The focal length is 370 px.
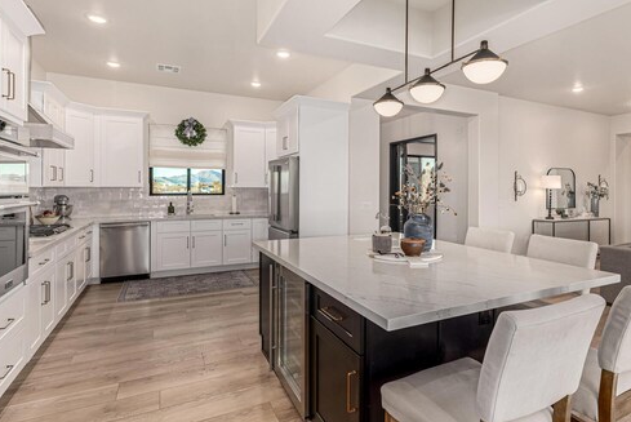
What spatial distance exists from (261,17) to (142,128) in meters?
3.40

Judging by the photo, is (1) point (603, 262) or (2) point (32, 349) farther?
(1) point (603, 262)

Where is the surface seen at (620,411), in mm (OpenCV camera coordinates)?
(1200, 786, 1396)

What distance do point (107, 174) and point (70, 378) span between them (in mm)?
3363

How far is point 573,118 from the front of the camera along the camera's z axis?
20.6 ft

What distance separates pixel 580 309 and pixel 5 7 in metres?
3.06

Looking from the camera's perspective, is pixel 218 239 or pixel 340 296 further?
pixel 218 239

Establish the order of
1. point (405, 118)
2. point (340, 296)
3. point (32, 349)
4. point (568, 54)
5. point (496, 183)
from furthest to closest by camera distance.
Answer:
point (405, 118) > point (496, 183) > point (568, 54) > point (32, 349) > point (340, 296)

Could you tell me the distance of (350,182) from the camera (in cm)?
482

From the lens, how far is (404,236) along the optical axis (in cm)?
246

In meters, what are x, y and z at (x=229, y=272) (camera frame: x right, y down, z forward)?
(-1.28, 0.93, 5.94)

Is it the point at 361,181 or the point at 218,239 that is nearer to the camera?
the point at 361,181

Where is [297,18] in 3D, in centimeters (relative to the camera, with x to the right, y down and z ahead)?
(-11, -131, 251)

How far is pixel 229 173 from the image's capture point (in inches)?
251

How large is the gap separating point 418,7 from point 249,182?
3.84 metres

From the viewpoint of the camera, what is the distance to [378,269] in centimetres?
195

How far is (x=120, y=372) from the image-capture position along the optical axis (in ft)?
9.49

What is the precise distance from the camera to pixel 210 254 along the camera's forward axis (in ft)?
19.3

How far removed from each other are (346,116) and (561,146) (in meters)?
4.23

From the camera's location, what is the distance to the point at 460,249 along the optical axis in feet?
8.52

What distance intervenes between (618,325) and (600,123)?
7.19m

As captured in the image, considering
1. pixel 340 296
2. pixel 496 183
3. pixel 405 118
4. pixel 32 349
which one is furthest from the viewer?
pixel 405 118

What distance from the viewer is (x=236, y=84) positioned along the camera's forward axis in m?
5.73
